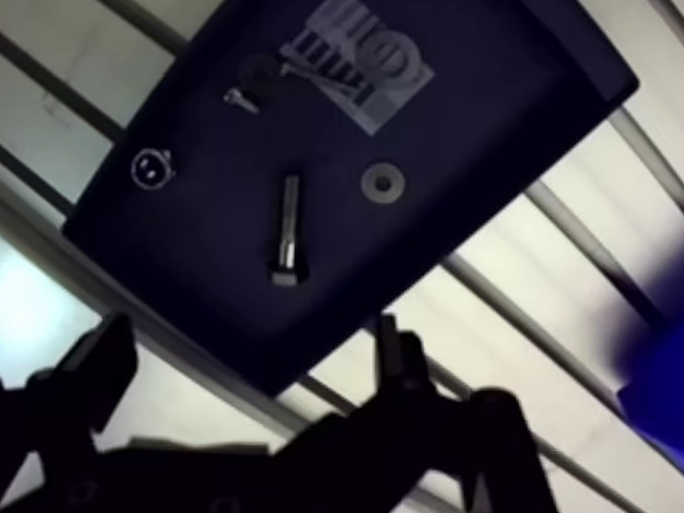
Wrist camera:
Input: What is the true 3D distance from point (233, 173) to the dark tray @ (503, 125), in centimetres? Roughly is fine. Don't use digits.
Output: Eleven centimetres
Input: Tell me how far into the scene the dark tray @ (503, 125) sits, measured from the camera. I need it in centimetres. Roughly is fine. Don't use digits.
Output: Twenty-one centimetres
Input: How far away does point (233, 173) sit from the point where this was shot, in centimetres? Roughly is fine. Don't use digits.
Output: Twenty-three centimetres
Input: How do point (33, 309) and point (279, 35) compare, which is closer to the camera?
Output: Point (279, 35)
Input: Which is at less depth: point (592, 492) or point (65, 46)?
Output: Point (65, 46)
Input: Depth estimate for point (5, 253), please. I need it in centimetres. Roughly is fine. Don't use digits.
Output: Twenty-five centimetres
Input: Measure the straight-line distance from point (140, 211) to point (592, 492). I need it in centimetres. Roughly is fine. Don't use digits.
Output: Thirty-two centimetres
